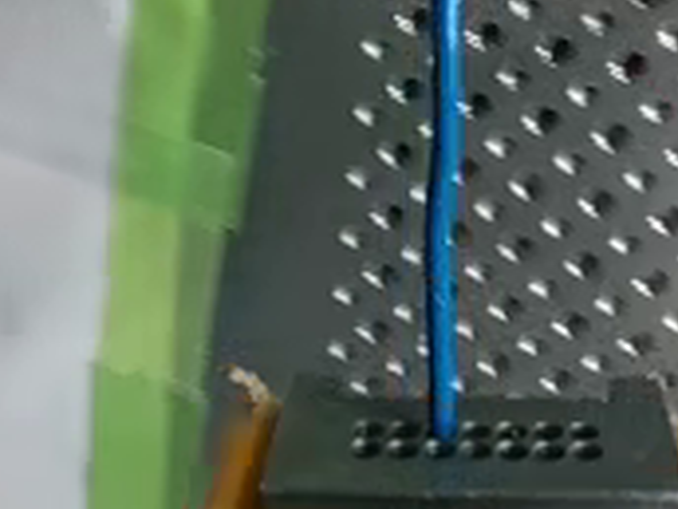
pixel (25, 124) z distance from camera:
395 mm
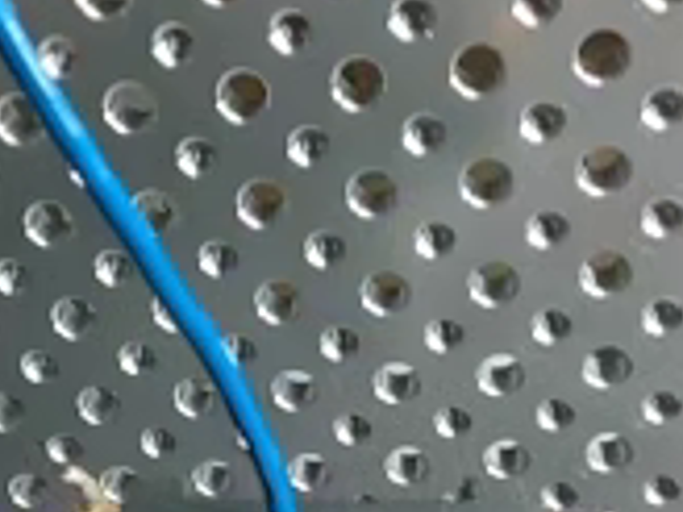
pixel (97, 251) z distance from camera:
234 mm
